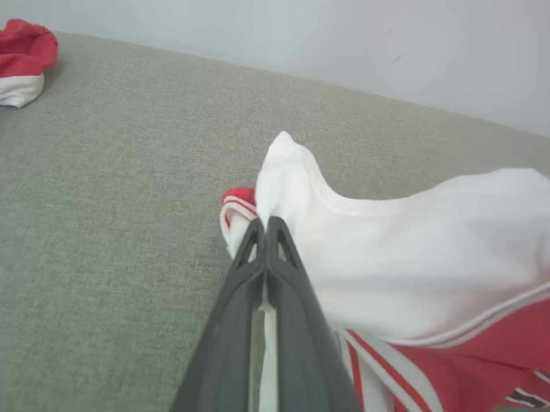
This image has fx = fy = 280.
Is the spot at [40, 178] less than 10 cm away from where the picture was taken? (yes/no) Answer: No
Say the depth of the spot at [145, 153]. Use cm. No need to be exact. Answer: 22 cm
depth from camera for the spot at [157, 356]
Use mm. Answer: 138 mm
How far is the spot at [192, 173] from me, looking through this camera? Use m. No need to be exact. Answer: 0.21 m
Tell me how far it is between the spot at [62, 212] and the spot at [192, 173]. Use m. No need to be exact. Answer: 0.09 m
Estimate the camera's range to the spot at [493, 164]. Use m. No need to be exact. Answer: 0.31 m
